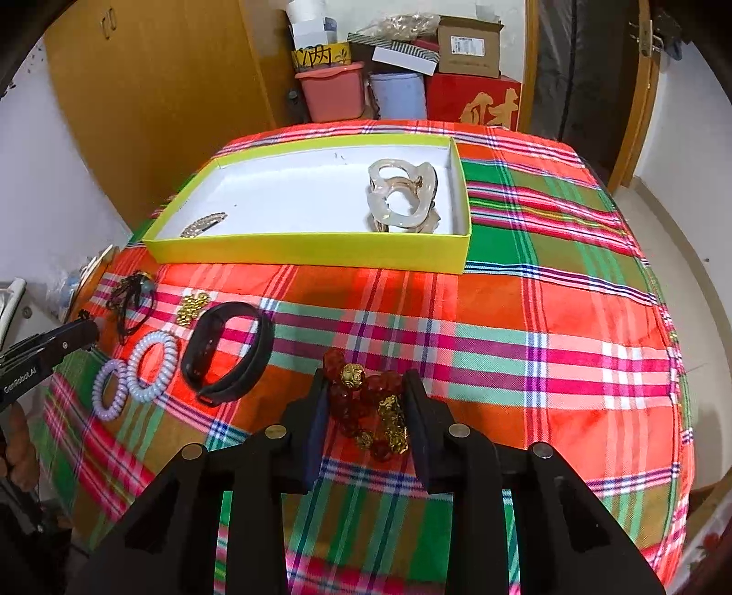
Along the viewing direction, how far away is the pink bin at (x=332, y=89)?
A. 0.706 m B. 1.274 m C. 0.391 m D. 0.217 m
A. 0.706 m
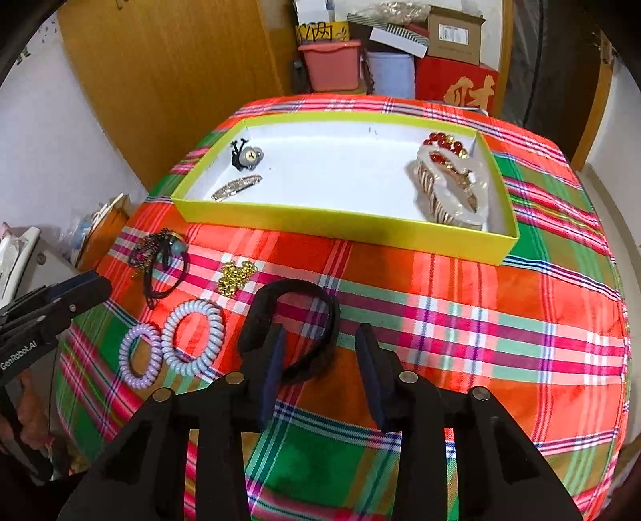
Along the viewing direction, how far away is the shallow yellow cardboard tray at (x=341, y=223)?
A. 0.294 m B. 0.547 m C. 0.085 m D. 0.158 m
D. 0.158 m
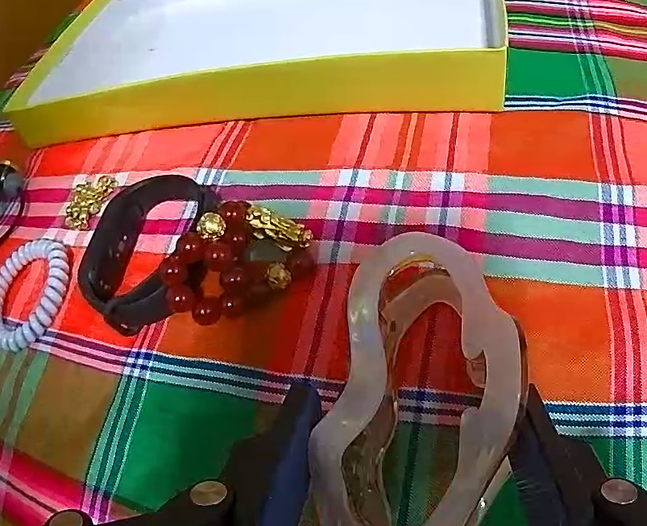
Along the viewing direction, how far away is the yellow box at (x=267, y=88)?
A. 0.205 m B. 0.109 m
A. 0.205 m
